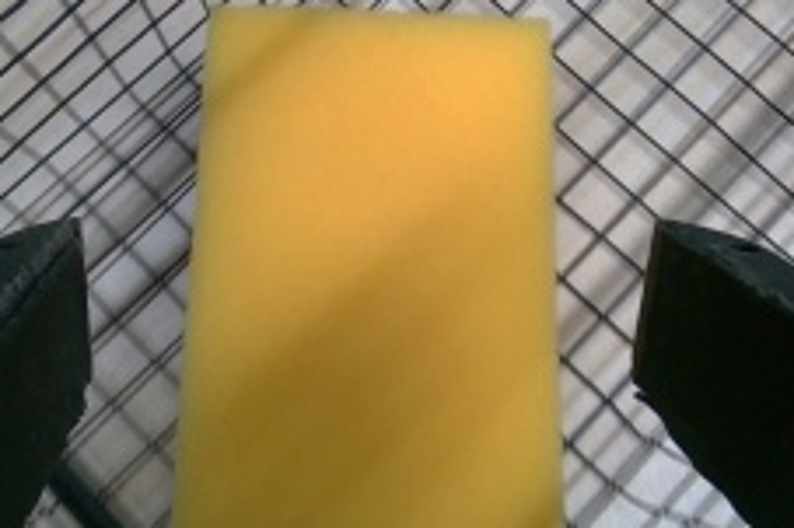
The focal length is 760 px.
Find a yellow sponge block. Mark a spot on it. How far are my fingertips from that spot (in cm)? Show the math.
Where the fingertips would meet: at (362, 264), depth ≈ 11.4 cm
Yellow sponge block: at (372, 410), depth ≈ 13.4 cm
Ahead = object depth - fingertip depth = 13.4 - 11.4 = 2.0 cm
Right of the fingertips ≈ 0.4 cm
Down from the fingertips ≈ 2.7 cm
Distance = √(ahead² + right² + down²) = √(2.0² + 0.4² + 2.7²) = 3.4 cm
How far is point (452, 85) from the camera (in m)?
0.146
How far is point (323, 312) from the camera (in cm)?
13.7
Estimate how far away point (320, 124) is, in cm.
14.5
